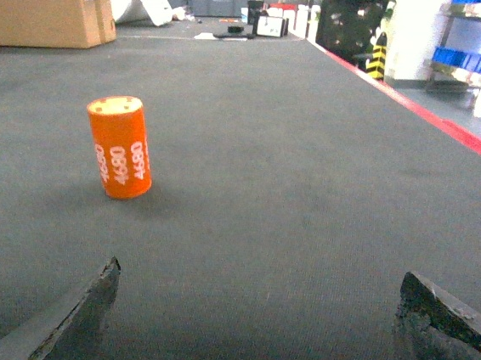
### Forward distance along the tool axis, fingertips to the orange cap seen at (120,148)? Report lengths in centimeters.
19.5 centimeters from the fingertips.

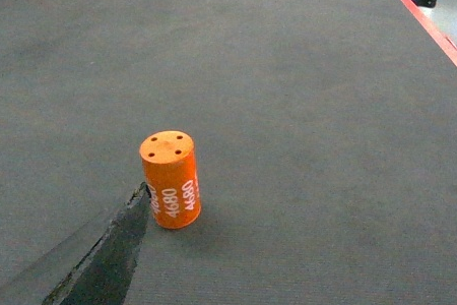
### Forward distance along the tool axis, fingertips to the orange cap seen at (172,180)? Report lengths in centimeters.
19.2 centimeters from the fingertips.

